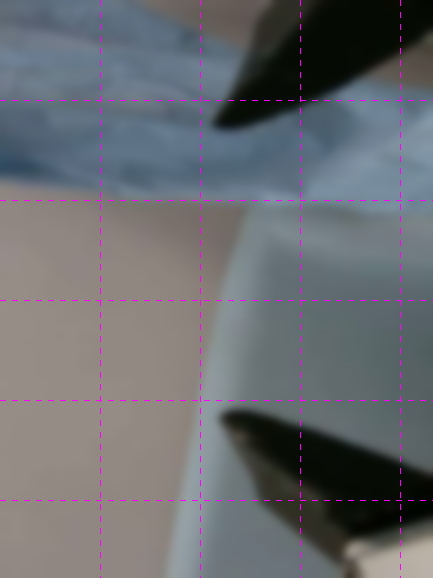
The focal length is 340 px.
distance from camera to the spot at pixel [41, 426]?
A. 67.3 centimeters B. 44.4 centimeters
A
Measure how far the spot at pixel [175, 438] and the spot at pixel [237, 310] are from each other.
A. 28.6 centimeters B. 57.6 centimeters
A
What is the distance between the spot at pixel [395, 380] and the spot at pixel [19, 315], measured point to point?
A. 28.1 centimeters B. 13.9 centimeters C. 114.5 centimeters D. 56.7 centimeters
D
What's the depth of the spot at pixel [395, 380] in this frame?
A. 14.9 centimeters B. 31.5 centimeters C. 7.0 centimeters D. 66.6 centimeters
D
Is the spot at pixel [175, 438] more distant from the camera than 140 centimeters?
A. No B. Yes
A
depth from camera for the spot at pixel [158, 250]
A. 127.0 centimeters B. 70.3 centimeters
B
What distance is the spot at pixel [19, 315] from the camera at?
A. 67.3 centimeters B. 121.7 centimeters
A
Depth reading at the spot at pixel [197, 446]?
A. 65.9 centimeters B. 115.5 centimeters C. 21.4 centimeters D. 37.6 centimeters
A
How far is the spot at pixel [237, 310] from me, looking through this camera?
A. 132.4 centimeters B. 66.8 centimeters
B
